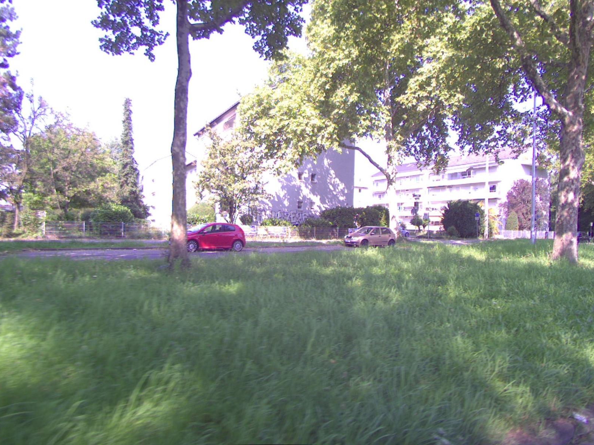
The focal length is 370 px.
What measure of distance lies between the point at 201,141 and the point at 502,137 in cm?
1938

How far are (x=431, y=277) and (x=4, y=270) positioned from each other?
23.6 feet

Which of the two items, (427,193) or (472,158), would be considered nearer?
(472,158)

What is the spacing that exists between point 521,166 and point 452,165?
10.6 metres

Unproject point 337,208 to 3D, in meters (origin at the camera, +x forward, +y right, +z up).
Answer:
(32.90, 3.57, 1.21)

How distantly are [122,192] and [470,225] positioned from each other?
137ft

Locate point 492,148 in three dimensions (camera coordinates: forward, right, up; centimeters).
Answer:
(1534, 793, 288)

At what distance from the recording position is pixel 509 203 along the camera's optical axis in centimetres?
5900

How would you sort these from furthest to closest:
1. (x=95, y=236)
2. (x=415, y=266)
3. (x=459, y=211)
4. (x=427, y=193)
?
1. (x=427, y=193)
2. (x=459, y=211)
3. (x=95, y=236)
4. (x=415, y=266)

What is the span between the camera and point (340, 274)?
23.4 ft

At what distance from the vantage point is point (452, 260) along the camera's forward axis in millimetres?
9020

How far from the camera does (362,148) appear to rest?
29.0 m

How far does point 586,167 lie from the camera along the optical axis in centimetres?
5278

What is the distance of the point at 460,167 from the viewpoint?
229 ft

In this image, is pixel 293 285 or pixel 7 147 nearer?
pixel 293 285

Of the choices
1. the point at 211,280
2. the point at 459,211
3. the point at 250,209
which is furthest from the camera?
the point at 459,211

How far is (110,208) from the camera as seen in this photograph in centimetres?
2238

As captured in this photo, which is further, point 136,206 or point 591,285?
point 136,206

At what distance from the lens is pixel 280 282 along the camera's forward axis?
18.6 feet

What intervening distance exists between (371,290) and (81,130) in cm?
2337

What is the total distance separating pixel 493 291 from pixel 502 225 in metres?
54.6

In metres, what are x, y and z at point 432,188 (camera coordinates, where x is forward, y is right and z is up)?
(74.75, 27.00, 6.53)

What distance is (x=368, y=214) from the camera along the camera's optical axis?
34515 mm
